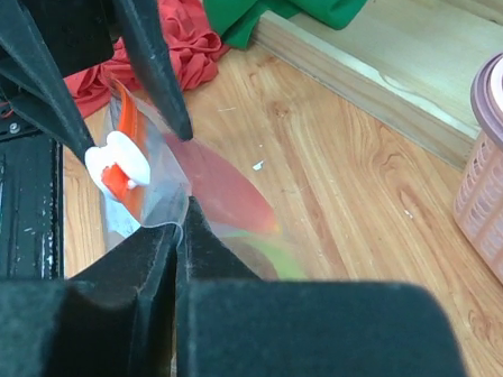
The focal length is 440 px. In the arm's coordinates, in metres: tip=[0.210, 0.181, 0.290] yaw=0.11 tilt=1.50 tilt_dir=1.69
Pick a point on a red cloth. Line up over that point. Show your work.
Red cloth: at (180, 51)
Where the gripper would land: (230, 365)
Error right in the picture ≈ -0.045 m
Error up in the picture ≈ 0.351 m
Picture right, in the arm's axes = (cos(yaw), sin(yaw)) = (cos(0.11), sin(0.11)) = (0.994, 0.110)
Picture up, in the arm's axes = (-sin(yaw), cos(yaw)) = (-0.110, 0.994)
Move = error right · picture right + error up · picture up = -0.045 · (0.994, 0.110) + 0.351 · (-0.110, 0.994) = (-0.083, 0.344) m
New position = tip + move = (0.210, 0.181) + (-0.083, 0.344) = (0.127, 0.525) m
Distance to move = √((-0.083)² + 0.344²) = 0.354 m
Lined up before the move (within 0.02 m)? 0.354 ≥ 0.02, so no
